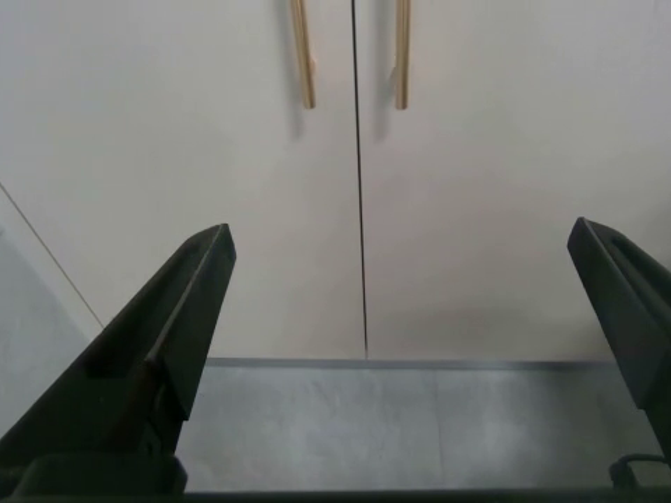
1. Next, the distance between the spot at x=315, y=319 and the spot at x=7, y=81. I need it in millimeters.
About 376 mm
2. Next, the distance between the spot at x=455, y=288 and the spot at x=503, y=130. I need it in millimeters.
About 204 mm
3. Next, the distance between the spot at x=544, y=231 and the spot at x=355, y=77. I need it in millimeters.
About 250 mm
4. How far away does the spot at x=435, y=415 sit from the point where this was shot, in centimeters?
About 67.7 cm
